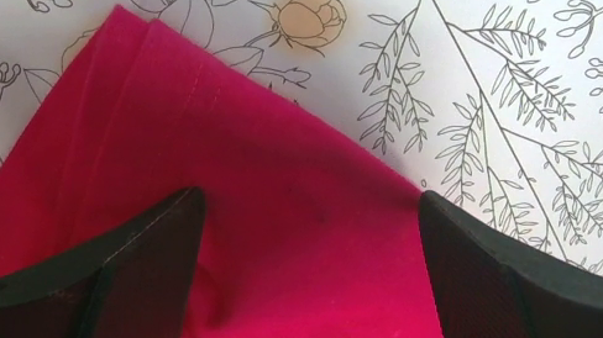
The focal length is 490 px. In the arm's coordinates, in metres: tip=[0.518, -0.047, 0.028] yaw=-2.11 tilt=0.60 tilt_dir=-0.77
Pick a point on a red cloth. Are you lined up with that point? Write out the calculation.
Red cloth: at (312, 328)
Spot straight below the gripper: (305, 196)
Offset right in the picture ≈ 0.003 m
Offset up in the picture ≈ -0.052 m
Picture right, in the arm's axes = (cos(yaw), sin(yaw)) = (cos(-2.11), sin(-2.11)) = (-0.513, -0.858)
Picture up, in the arm's axes = (-sin(yaw), cos(yaw)) = (0.858, -0.513)
Move = offset right × picture right + offset up × picture up = 0.003 × (-0.513, -0.858) + (-0.052) × (0.858, -0.513) = (-0.046, 0.024) m
Target = tip + move = (0.518, -0.047) + (-0.046, 0.024) = (0.472, -0.023) m
Length of the move = √((-0.046)² + 0.024²) = 0.052 m
Lined up (within 0.02 m)? 0.052 ≥ 0.02, so no
